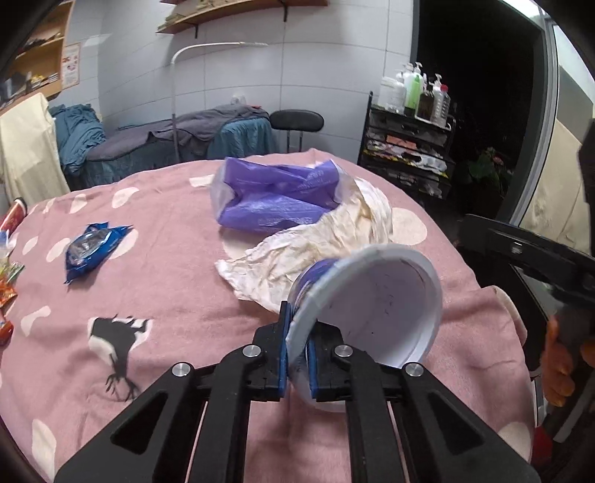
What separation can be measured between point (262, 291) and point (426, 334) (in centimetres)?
12.8

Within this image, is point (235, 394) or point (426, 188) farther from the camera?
point (426, 188)

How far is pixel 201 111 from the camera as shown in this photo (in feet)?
2.86

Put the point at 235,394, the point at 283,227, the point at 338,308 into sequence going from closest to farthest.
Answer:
the point at 235,394 → the point at 338,308 → the point at 283,227

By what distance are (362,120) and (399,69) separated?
0.41 m

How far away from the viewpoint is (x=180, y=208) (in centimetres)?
30.2

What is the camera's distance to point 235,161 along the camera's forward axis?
8.78 inches

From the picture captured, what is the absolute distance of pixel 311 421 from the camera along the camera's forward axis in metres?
0.11

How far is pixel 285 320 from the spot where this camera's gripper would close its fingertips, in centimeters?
2.8

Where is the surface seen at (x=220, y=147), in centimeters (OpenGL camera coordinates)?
(-32.6, 42.7, -84.7)

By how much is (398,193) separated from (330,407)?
339mm

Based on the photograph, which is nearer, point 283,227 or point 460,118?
point 283,227

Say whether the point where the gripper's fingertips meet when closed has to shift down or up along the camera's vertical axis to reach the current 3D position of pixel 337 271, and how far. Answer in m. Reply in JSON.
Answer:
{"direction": "up", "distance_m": 0.026}

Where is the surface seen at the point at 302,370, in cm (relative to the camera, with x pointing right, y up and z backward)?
(0.2, -5.3, -9.0)

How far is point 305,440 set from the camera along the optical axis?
96 mm

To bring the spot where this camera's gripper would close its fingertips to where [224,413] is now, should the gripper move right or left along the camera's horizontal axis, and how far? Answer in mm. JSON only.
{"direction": "left", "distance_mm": 20}

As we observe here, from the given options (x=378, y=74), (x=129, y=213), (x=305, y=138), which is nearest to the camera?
(x=129, y=213)

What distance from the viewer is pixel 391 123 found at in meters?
0.73

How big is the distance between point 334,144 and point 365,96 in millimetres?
374

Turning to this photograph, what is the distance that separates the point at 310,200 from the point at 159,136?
2.942 ft

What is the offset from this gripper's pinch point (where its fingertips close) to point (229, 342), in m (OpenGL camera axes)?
(-0.051, -0.034, -0.024)

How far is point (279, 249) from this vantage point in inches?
7.64

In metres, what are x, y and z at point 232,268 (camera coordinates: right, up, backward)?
(-0.064, -0.019, -0.214)

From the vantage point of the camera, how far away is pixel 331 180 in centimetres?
23.5

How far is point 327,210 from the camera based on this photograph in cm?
24.2

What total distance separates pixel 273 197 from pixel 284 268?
3.76 inches
